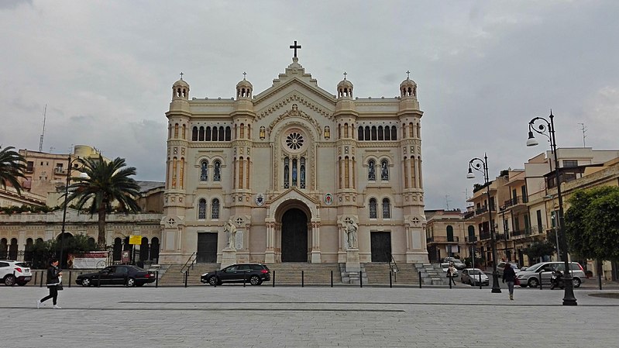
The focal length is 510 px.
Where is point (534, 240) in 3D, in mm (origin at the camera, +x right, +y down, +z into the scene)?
(21439, 6358, 48875)

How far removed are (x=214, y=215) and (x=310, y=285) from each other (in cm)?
1523

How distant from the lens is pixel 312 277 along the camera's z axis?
123ft

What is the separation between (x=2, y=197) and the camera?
5725cm

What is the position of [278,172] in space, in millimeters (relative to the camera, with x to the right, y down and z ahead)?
(-2713, -136, 44844)

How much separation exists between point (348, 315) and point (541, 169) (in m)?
43.5

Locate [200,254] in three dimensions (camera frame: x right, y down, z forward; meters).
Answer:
(-9.38, 6.92, 44.00)

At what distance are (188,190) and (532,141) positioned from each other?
30.5 metres

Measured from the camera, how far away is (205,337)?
1122cm

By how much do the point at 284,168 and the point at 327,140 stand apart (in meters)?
4.52

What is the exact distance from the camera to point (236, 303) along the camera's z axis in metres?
18.9

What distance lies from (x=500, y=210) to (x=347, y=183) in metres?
23.2

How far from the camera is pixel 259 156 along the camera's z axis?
45.6 m

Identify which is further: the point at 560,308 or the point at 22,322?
the point at 560,308

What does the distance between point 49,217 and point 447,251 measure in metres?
53.1

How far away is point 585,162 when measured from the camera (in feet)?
174

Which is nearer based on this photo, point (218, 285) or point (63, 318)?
point (63, 318)

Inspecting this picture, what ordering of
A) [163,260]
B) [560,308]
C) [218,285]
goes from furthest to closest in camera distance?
1. [163,260]
2. [218,285]
3. [560,308]

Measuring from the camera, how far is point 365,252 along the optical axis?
43375 millimetres

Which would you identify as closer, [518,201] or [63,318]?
[63,318]

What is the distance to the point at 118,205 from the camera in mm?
54469

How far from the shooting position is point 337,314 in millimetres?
15547

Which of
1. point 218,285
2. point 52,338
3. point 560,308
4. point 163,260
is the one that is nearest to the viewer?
point 52,338
